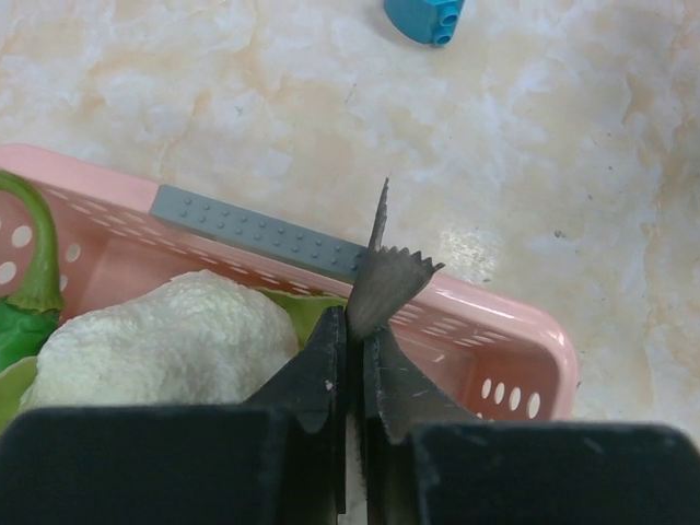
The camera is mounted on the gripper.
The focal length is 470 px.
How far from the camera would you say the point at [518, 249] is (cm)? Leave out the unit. 23
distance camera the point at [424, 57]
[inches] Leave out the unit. 10
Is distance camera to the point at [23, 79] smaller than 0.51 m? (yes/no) yes
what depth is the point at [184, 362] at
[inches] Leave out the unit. 6
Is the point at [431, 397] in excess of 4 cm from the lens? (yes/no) yes
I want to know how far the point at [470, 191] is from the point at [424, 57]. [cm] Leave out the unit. 8
